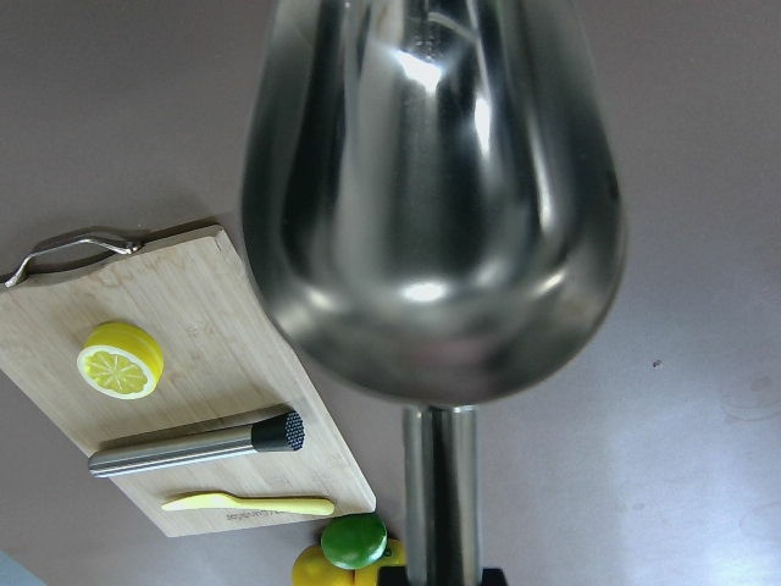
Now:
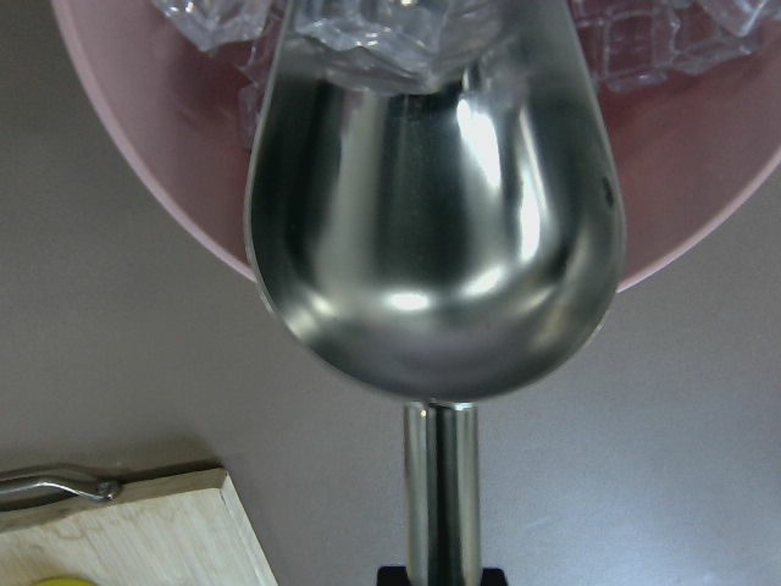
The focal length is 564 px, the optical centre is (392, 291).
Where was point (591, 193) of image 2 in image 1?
moved
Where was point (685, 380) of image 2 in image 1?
[618, 115]
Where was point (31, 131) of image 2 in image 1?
out of view
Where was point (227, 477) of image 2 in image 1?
[222, 231]
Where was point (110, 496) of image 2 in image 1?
[134, 249]
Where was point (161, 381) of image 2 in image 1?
[154, 145]
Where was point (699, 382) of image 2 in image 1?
[634, 117]
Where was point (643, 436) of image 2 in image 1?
hidden
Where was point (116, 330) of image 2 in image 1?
[110, 99]
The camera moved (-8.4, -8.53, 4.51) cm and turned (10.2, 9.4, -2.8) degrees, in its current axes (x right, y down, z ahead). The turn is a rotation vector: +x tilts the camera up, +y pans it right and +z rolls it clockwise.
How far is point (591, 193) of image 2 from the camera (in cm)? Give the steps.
Same point in image 1: it moved, so can't triangulate
Estimated depth: about 14.1 cm
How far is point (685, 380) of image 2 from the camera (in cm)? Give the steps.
Same point in image 1: (618, 115)
Lens distortion: small
With the camera's turn undone = (618, 115) rotated by (-10.2, -9.4, 2.8) degrees = (515, 234)
Parallax in x = 515 - 685 = -170 px
Pixels from centre = 515 - 392 = 123 px
Depth = (focal length * move right - pixels from centre * move ahead) / parallax = (564 * (-8.4) - 123 * 4.51) / (-170) = (-4737.6 - 554.73) / (-170) = -5292.33 / (-170) = 31.1 cm
